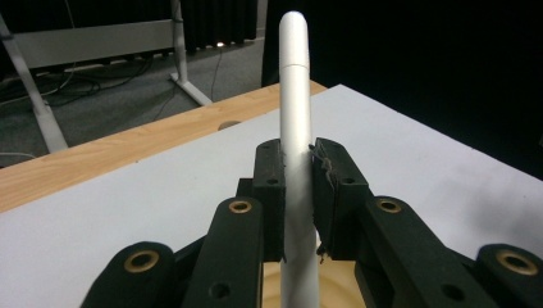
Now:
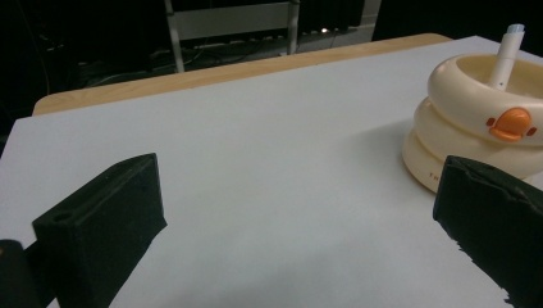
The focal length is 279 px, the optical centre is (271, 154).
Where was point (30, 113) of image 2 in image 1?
out of view
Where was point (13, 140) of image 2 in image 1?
out of view
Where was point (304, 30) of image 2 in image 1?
[197, 45]
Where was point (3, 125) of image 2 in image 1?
out of view
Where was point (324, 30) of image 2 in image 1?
[220, 44]
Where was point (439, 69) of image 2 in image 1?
out of view
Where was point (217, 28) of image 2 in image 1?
[84, 52]
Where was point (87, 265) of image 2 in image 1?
on the gripper
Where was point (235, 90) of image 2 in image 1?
out of view
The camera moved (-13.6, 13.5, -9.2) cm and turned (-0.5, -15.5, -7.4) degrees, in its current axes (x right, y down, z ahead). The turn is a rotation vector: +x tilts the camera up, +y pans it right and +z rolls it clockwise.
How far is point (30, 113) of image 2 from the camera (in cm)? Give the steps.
Same point in image 1: out of view, so can't triangulate
Depth ≈ 113.8 cm
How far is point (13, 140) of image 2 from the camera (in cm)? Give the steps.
Same point in image 1: out of view, so can't triangulate
Depth ≈ 28.5 cm
